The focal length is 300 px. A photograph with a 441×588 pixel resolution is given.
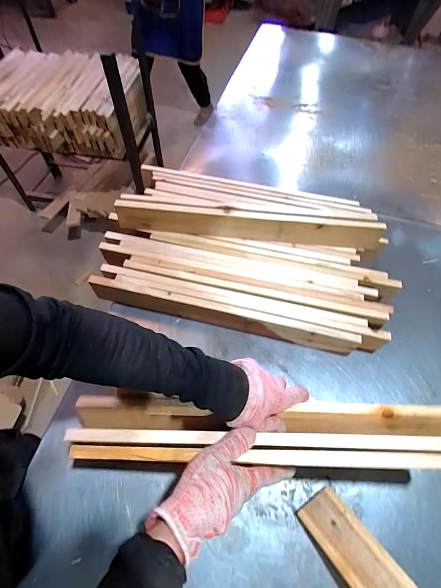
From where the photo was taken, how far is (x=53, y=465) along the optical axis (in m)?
0.443

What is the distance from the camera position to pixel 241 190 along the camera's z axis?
2.220 ft

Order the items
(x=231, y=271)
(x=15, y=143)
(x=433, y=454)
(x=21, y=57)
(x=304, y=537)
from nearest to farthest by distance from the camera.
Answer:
(x=433, y=454), (x=304, y=537), (x=231, y=271), (x=15, y=143), (x=21, y=57)

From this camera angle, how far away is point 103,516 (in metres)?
0.415

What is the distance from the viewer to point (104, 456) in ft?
1.203

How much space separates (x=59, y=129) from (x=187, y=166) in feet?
2.297

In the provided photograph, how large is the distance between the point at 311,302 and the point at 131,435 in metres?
0.355

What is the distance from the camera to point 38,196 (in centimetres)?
166.9

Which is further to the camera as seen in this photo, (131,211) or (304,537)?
(131,211)

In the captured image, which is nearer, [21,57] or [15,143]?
[15,143]

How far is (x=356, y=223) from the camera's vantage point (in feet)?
1.810

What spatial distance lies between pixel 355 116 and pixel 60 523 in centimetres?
154.0

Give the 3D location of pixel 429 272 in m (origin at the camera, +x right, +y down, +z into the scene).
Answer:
(0.441, -0.045, 0.629)

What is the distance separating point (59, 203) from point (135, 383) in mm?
1600

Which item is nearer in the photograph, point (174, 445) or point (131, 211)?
point (174, 445)

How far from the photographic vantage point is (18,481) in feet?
1.305

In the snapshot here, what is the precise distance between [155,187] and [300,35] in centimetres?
132.1

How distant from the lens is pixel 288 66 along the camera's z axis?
145.2 centimetres

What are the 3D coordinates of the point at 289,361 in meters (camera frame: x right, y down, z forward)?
(0.125, 0.121, 0.537)

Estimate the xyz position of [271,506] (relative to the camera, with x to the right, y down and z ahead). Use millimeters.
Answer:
(73, 301, 423)

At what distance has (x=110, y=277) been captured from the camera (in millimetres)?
561

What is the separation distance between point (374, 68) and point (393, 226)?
0.931 metres

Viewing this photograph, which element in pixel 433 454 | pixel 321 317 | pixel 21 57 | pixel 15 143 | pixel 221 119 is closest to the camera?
pixel 433 454
